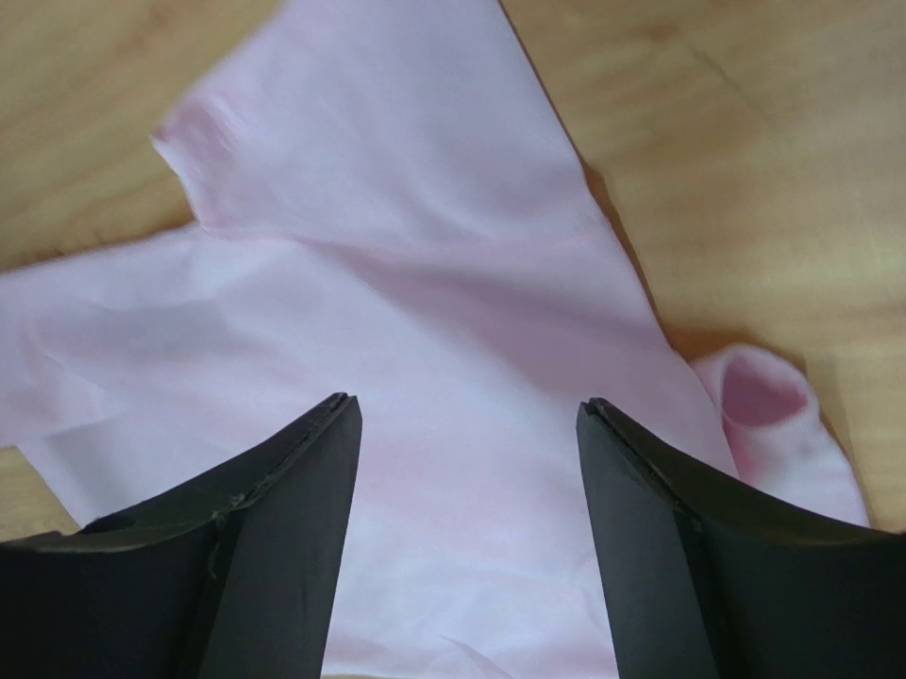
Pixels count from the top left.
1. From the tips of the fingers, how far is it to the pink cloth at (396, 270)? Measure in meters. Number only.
0.128
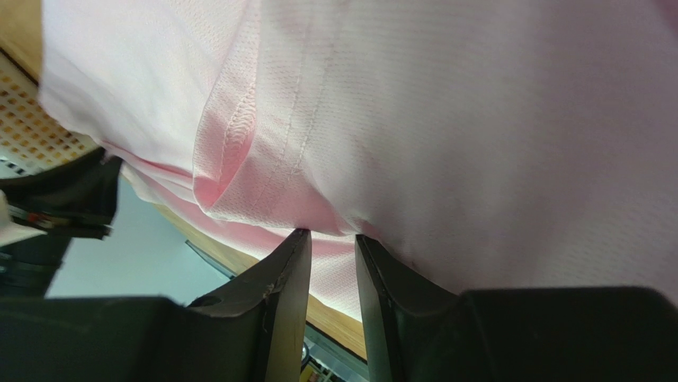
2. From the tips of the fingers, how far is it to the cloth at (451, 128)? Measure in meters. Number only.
0.076
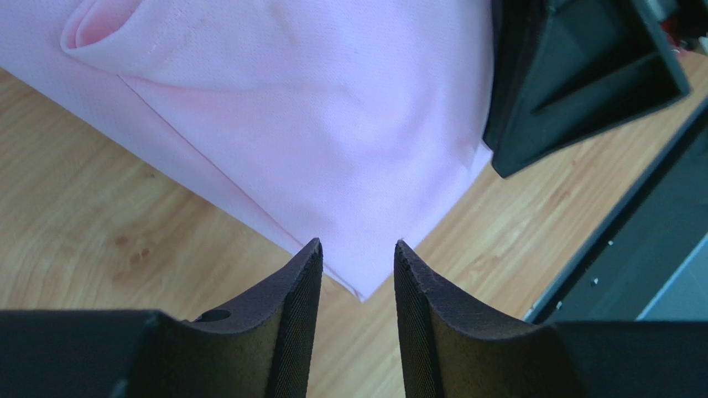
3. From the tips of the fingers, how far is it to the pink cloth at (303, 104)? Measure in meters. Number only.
0.076
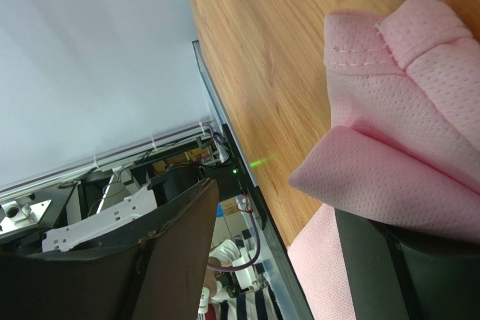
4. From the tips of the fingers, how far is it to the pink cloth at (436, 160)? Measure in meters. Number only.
0.083
